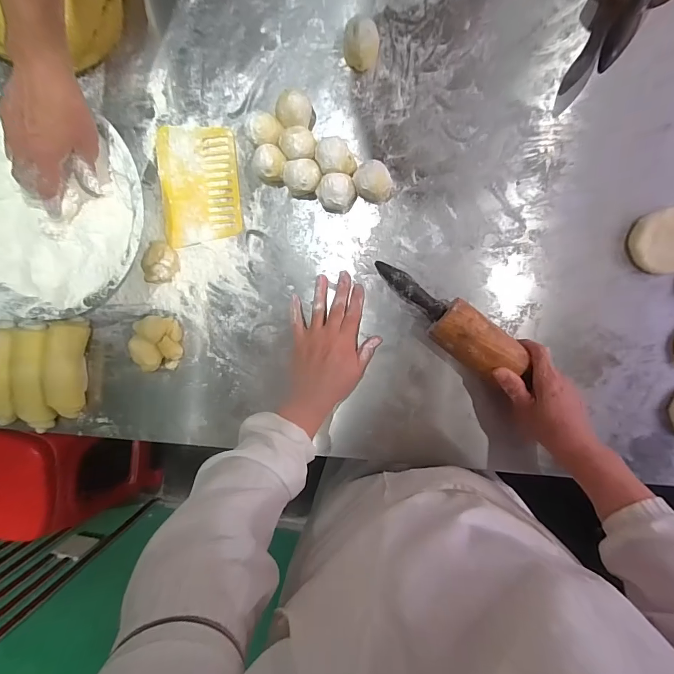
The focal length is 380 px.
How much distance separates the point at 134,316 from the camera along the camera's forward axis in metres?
0.57

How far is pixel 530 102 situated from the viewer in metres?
0.50

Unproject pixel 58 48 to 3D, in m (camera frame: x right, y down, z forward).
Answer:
(-0.287, -0.297, 0.392)

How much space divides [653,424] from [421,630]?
1.642 feet

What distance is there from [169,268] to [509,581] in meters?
0.52

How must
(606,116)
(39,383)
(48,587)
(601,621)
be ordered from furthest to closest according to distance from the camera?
(48,587), (39,383), (606,116), (601,621)

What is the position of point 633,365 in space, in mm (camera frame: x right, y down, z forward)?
(406, 39, 521)

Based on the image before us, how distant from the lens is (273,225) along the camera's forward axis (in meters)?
0.54

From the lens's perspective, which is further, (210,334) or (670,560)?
(210,334)

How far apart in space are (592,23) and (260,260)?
528 millimetres

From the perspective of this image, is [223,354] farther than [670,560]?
Yes

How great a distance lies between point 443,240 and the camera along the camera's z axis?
52.2 cm

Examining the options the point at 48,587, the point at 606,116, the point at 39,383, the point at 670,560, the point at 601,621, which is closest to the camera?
the point at 601,621

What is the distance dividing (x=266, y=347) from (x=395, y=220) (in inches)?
10.20

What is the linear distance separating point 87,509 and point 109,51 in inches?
48.08

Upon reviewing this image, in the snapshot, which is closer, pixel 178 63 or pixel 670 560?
pixel 670 560

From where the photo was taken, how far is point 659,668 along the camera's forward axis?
0.19 meters

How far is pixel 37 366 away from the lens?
56.5cm

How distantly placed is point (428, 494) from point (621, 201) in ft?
1.49

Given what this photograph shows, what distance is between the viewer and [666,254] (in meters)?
0.49

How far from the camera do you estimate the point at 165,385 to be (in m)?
0.58

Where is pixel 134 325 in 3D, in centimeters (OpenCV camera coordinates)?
(-29.5, -1.6, 55.3)

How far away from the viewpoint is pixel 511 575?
249mm
